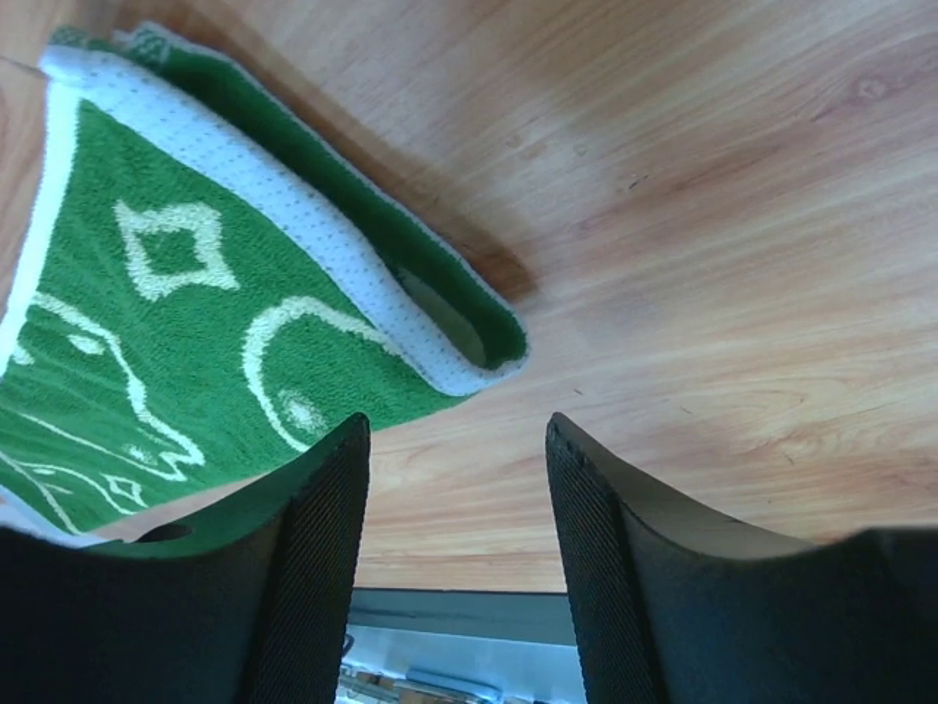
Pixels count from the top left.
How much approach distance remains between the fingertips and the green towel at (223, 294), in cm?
3.6 cm forward.
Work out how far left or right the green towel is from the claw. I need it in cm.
6.8 cm to the left, approximately.
